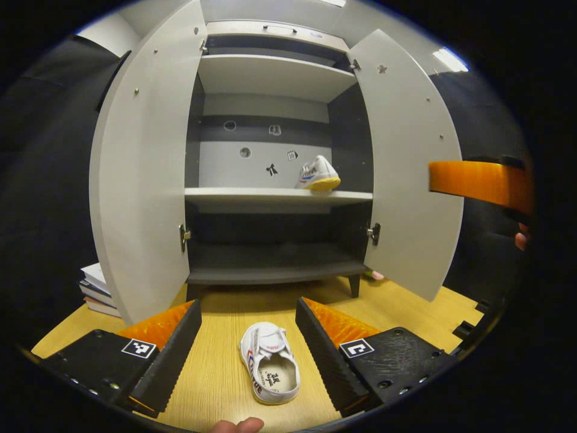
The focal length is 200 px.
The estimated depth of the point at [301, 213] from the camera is 66.7cm.
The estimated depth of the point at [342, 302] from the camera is 46.1cm.
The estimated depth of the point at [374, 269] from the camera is 44.1cm.
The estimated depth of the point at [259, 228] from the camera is 64.0cm.
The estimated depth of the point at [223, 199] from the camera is 43.8cm.
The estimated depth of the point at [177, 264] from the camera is 30.9cm.
